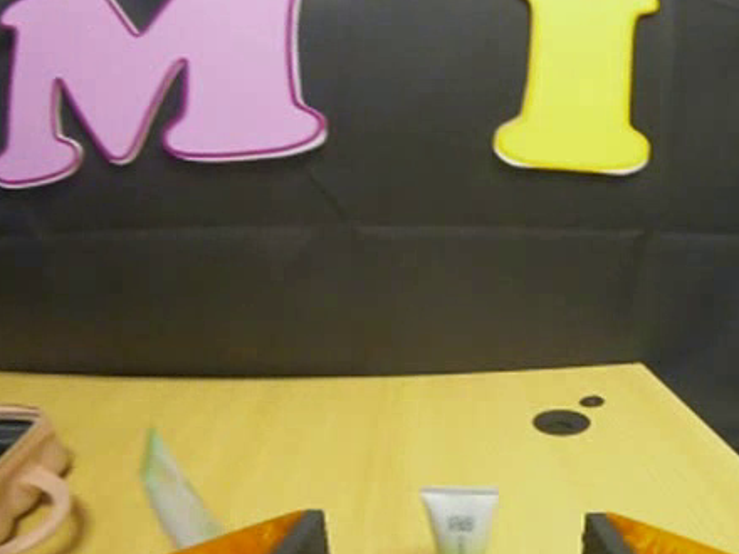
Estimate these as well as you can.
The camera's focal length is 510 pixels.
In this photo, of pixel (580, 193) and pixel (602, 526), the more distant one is pixel (580, 193).
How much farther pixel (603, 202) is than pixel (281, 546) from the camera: 38.0 cm.
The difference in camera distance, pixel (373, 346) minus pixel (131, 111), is 12.2 cm.
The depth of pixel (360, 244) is 51.7 cm.
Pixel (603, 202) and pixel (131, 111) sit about 50.4 cm from each other.
